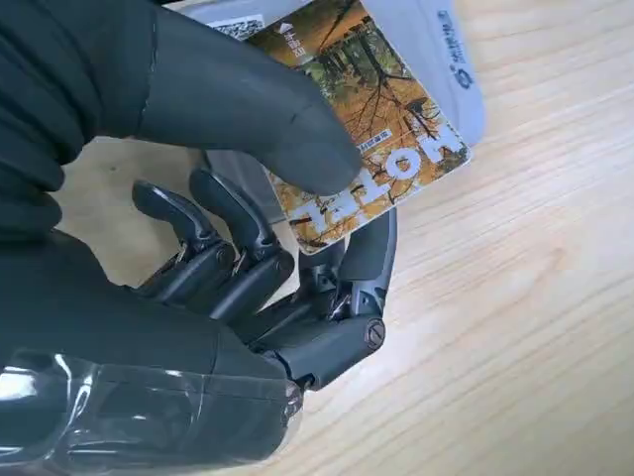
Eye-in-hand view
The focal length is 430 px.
Q1. If you measured straight from the spot at pixel (480,413) to the spot at pixel (501,53) with a ruler, what would you get, in inches? Format: JSON
A1. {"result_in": 7.5}

Q2. Can you tell me whether the spot at pixel (161,264) or the spot at pixel (453,190) is closer to the camera? Format: JSON
A2. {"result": "spot at pixel (161,264)"}

Q3. What's the camera's distance to the spot at pixel (521,403), in inches? Format: JSON
A3. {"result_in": 8.8}

Q4. Quick one: depth of the spot at pixel (518,376), in inches? Format: JSON
A4. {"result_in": 8.8}

